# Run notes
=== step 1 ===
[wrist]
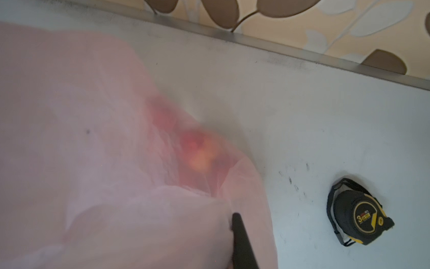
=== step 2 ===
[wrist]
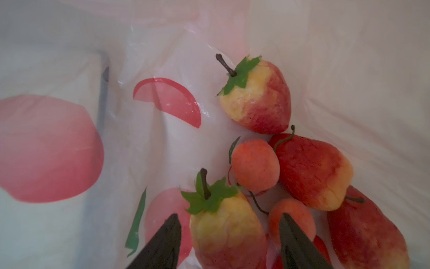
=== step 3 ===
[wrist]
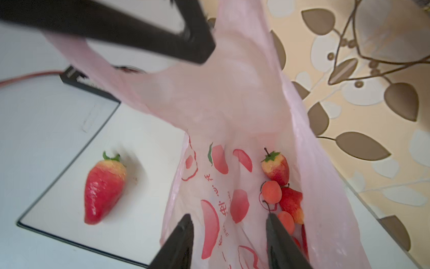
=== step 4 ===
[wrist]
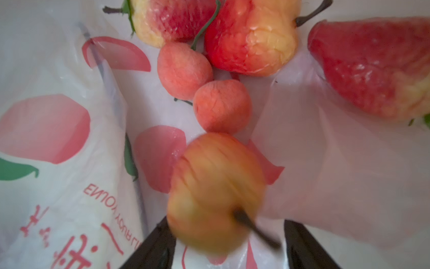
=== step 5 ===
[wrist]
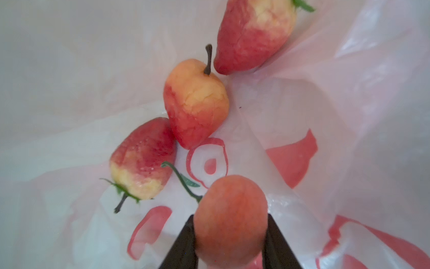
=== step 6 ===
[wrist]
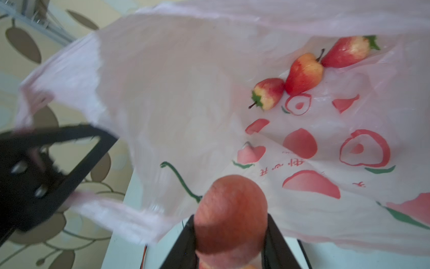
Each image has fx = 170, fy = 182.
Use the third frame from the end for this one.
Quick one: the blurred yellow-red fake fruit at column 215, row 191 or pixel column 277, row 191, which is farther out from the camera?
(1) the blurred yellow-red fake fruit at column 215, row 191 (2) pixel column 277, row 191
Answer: (2) pixel column 277, row 191
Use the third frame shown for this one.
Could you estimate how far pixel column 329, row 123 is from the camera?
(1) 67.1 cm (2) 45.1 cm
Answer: (2) 45.1 cm
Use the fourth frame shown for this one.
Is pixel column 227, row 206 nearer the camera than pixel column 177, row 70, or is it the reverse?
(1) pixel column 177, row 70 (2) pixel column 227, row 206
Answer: (2) pixel column 227, row 206
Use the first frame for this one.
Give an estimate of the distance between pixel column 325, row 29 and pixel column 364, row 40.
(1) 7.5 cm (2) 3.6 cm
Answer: (1) 7.5 cm
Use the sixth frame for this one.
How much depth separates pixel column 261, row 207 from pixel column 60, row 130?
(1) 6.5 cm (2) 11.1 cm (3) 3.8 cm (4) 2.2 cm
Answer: (1) 6.5 cm
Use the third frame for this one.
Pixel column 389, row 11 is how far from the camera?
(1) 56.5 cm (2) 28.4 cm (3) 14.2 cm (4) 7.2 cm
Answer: (2) 28.4 cm
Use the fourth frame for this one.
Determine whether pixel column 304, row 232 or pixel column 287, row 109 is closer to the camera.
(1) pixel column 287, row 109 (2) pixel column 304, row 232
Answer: (2) pixel column 304, row 232
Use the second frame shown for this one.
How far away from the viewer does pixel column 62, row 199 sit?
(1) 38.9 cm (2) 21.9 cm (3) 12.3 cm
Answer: (3) 12.3 cm
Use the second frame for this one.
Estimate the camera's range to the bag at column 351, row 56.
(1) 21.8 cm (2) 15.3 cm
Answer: (1) 21.8 cm
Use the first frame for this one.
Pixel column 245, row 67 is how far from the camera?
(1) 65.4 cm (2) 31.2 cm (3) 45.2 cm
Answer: (2) 31.2 cm
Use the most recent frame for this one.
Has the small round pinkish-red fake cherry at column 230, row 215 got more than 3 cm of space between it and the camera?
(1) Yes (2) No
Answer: (1) Yes
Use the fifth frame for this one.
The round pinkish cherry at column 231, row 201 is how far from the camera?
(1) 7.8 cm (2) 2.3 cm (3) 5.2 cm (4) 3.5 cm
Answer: (1) 7.8 cm
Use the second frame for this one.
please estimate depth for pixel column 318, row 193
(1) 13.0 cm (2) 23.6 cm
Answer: (1) 13.0 cm
